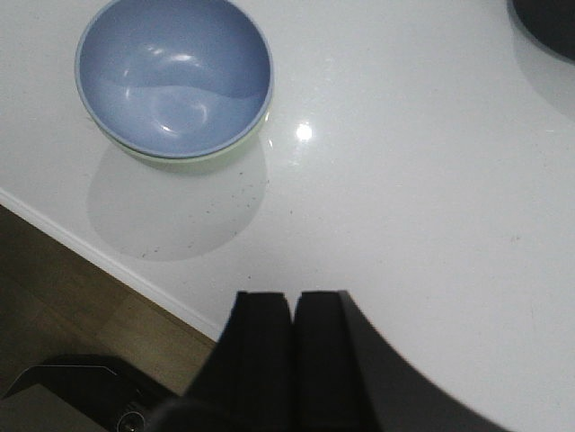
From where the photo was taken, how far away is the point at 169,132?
0.360m

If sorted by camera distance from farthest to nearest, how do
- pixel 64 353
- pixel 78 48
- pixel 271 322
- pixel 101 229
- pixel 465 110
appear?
pixel 64 353, pixel 465 110, pixel 101 229, pixel 78 48, pixel 271 322

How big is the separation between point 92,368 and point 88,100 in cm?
81.0

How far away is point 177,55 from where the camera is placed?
0.368 metres

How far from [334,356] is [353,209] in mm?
268

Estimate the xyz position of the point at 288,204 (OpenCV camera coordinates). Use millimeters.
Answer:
(3, -1, 353)

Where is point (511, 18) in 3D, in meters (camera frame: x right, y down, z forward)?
(0.226, -0.186, 0.444)

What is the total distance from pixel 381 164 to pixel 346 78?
9.1 centimetres

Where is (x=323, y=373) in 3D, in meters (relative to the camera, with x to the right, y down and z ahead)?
(0.008, 0.033, 0.086)

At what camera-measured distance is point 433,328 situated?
32.0 centimetres

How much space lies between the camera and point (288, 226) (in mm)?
346

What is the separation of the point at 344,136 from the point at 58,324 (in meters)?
0.962

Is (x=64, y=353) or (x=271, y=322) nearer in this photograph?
(x=271, y=322)

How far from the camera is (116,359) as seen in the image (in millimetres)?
1032

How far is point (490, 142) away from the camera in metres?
0.384

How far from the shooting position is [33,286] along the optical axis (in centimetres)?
109.5

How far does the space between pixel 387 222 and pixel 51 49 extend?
33.7 centimetres

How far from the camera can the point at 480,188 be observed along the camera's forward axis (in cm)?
36.6

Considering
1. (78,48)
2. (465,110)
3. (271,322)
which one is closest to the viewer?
(271,322)

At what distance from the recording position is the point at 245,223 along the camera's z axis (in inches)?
13.60

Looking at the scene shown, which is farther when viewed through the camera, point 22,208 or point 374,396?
point 22,208
